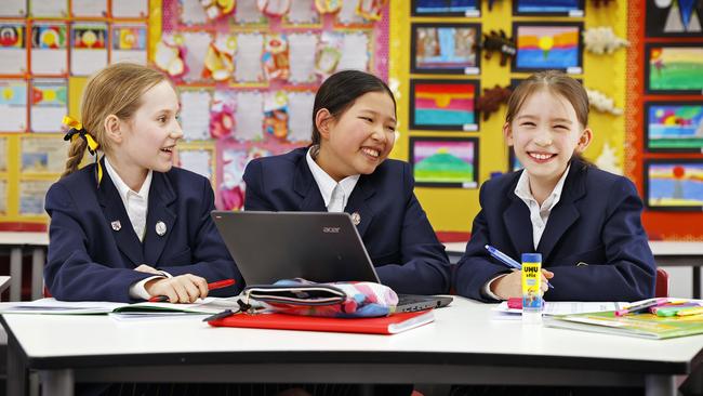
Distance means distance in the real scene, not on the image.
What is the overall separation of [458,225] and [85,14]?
2.35m

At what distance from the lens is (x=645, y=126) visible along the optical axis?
4.93 m

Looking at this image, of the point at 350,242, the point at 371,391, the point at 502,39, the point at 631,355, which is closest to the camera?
the point at 631,355

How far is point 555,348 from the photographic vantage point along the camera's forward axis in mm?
1400

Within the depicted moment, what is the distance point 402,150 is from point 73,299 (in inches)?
124

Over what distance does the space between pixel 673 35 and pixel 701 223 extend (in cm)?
102

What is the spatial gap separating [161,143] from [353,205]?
503 millimetres

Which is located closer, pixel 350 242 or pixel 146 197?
pixel 350 242

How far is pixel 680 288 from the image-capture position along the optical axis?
4.74m

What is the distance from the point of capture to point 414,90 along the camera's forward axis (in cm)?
496

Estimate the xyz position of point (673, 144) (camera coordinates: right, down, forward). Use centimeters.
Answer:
(173, -29, 493)

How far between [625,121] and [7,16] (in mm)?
3426

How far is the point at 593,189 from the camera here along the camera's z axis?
86.7 inches

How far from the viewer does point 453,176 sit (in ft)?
16.3

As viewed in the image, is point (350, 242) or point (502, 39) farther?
point (502, 39)

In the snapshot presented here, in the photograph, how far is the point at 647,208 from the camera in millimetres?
4977

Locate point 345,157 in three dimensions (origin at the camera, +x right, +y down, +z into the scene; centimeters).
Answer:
(-2, -10, 237)

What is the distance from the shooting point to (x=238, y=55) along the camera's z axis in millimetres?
5027

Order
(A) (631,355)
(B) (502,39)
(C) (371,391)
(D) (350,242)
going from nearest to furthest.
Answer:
1. (A) (631,355)
2. (D) (350,242)
3. (C) (371,391)
4. (B) (502,39)

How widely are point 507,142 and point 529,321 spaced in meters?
0.79

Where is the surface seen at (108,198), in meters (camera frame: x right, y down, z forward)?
(-0.58, 0.00, 2.18)

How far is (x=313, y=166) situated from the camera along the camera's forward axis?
2.41 meters

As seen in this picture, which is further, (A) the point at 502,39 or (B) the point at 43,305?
(A) the point at 502,39
